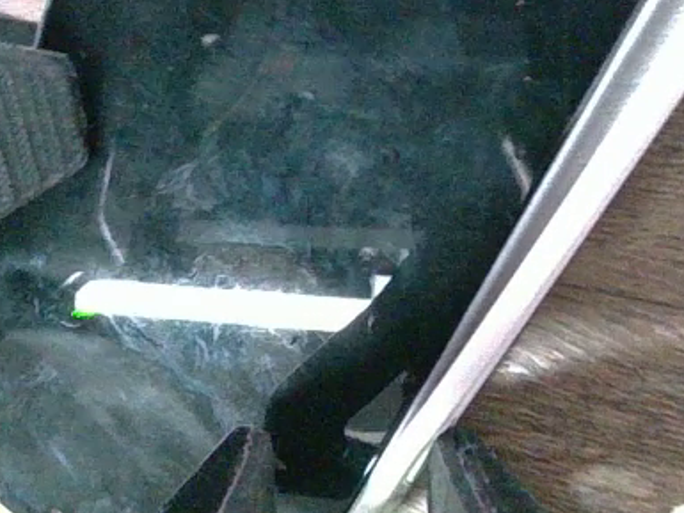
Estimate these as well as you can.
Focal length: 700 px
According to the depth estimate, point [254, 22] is 3.3 in from the camera.
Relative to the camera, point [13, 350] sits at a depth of 4.6 in.
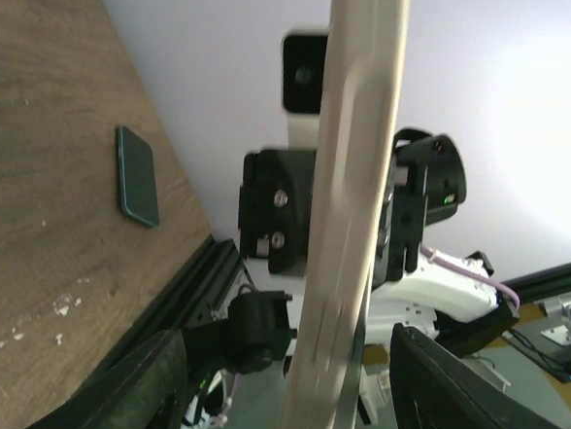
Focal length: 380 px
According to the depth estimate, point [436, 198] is 10.8 in from the camera.
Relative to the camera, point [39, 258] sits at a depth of 13.8 in.
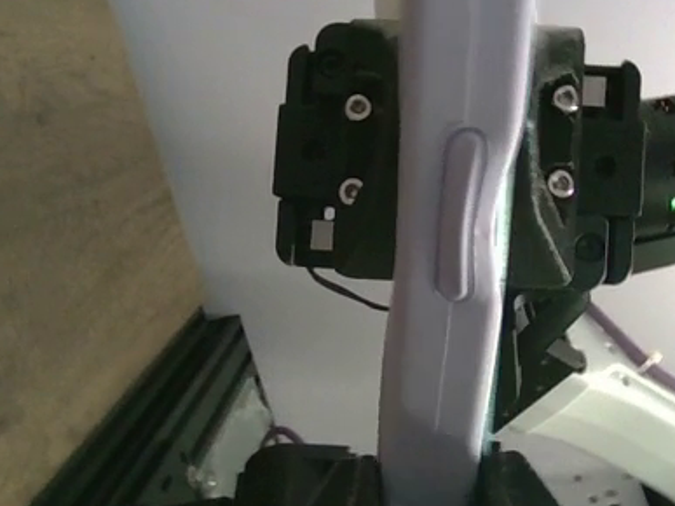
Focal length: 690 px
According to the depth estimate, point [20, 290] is 16.7 in from the camera.
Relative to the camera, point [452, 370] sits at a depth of 3.1 in.
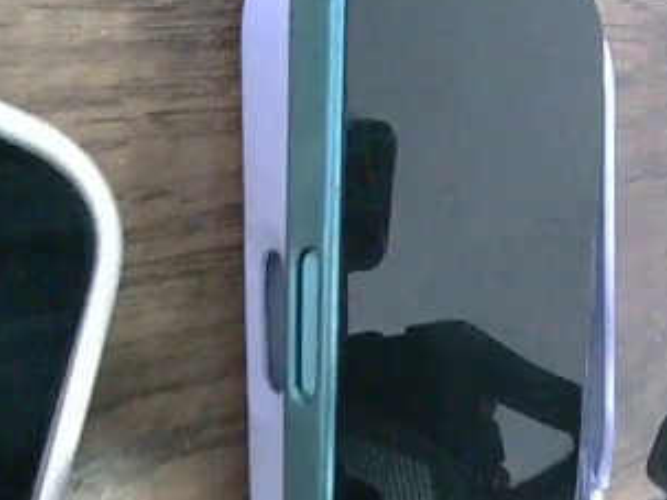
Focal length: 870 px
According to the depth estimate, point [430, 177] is 4.4 in from the camera.
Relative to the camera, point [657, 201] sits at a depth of 7.6 in.
